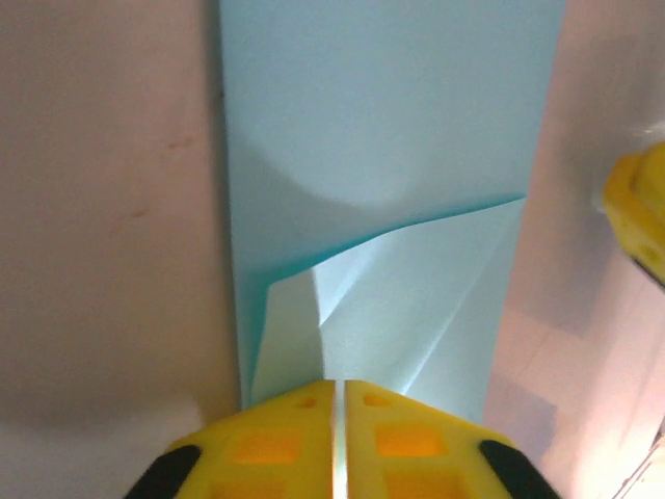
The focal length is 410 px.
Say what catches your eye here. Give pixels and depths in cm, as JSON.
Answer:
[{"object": "table", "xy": [104, 208], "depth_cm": 5.7}]

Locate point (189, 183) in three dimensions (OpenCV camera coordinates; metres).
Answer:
(-0.022, -0.010, 0.063)

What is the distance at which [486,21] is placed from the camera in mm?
91

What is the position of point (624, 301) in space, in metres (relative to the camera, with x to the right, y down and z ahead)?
(0.165, 0.030, 0.229)

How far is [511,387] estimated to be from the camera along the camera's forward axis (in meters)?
0.167

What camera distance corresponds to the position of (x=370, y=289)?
9.3 centimetres

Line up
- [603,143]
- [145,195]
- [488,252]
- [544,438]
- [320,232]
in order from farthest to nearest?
[544,438] > [603,143] > [488,252] > [320,232] > [145,195]

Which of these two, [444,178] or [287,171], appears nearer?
[287,171]

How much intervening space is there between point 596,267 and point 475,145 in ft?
0.399

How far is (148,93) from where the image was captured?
5.5 cm

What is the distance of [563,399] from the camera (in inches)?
8.51

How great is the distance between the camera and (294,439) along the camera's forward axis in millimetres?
67

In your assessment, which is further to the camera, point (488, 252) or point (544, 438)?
point (544, 438)

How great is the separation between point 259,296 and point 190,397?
22 millimetres

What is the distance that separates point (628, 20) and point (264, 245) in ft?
0.458

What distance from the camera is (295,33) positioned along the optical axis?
6.5cm

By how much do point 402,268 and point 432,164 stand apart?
0.025 meters

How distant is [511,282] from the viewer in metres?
0.137
